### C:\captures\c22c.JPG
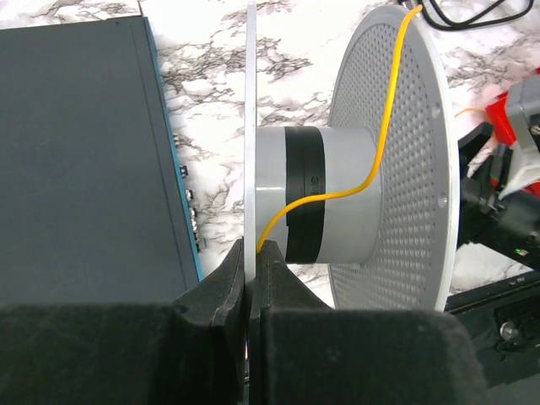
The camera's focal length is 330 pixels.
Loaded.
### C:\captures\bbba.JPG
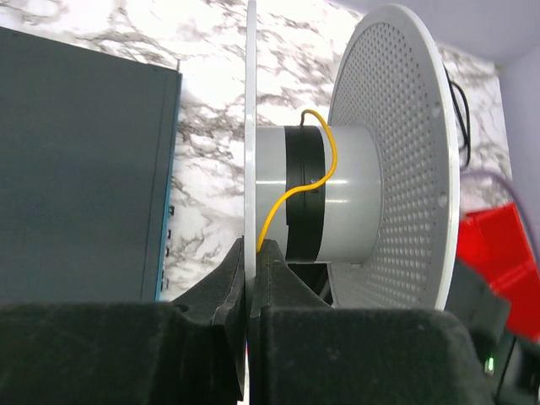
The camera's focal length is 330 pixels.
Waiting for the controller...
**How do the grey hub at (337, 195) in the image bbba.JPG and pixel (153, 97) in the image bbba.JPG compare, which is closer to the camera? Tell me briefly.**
The grey hub at (337, 195) in the image bbba.JPG, it seems.

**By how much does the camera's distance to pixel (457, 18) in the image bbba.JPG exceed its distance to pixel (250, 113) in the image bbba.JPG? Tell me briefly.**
Roughly 58.0 centimetres.

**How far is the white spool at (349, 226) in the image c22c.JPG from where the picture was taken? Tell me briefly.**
Somewhere near 16.0 centimetres.

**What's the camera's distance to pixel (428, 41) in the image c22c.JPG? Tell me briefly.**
Roughly 11.6 centimetres.

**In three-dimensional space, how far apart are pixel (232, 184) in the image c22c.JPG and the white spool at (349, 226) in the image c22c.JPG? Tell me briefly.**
Approximately 29.9 centimetres.

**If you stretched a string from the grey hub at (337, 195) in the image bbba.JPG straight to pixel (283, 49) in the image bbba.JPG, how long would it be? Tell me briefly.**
49.6 centimetres

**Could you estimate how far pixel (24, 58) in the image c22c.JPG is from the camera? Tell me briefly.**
About 36.4 centimetres.

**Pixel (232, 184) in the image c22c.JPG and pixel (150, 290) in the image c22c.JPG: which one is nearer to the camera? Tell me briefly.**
Pixel (150, 290) in the image c22c.JPG is nearer.

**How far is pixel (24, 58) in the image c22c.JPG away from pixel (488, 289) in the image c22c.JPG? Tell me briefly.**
Just about 69.1 centimetres.

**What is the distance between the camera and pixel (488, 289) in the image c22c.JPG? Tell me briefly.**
About 50.4 centimetres.

